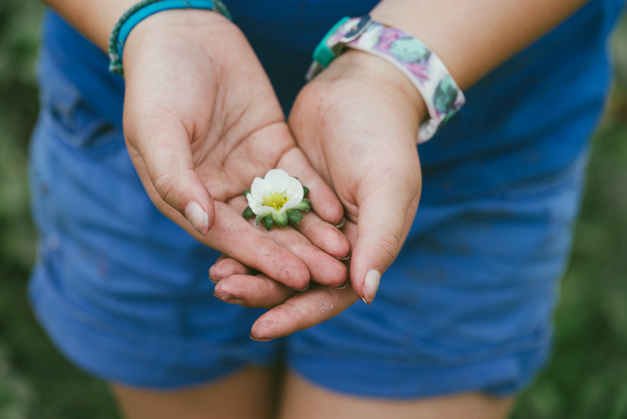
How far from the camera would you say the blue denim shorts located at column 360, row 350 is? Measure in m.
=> about 0.555 m
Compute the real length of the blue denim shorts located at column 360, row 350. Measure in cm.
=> about 34.0 cm
